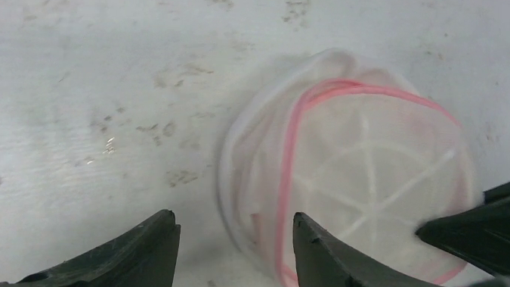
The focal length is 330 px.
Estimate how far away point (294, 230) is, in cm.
14.6
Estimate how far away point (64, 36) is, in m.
0.190
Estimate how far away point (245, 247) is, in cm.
23.0
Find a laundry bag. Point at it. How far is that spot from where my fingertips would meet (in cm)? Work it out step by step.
Where the fingertips would meet: at (233, 217), depth ≈ 14.9 cm
Laundry bag: at (345, 151), depth ≈ 20.4 cm
Ahead = object depth - fingertip depth = 20.4 - 14.9 = 5.5 cm
Right of the fingertips ≈ 6.8 cm
Down from the fingertips ≈ -3.5 cm
Distance = √(ahead² + right² + down²) = √(5.5² + 6.8² + (-3.5)²) = 9.4 cm
